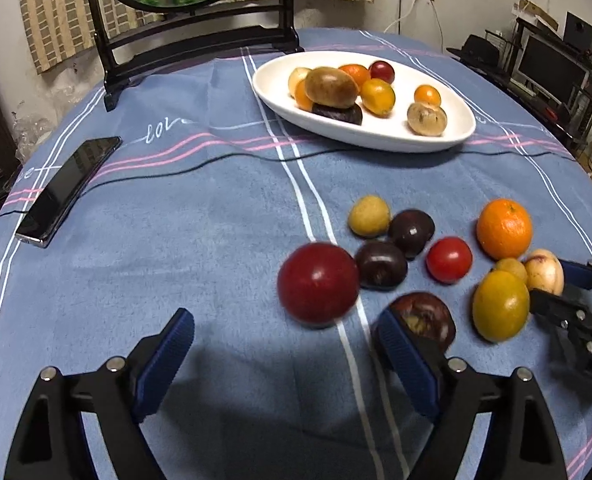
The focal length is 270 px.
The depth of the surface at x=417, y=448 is 9.2 centimeters.
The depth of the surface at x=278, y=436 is 10.0 centimeters.
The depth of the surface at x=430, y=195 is 19.1 centimeters.
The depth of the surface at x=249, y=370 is 11.9 centimeters.
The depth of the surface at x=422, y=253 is 16.1 centimeters.
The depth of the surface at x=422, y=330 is 11.2 centimeters.
